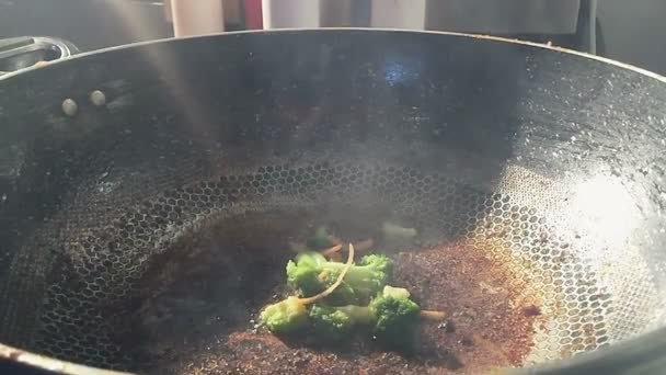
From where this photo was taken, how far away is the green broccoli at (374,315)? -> 44.5 cm
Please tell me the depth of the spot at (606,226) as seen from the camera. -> 48.7 cm
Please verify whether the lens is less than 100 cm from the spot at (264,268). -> yes
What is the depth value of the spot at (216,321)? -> 45.5 cm
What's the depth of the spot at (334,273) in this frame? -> 46.0 cm
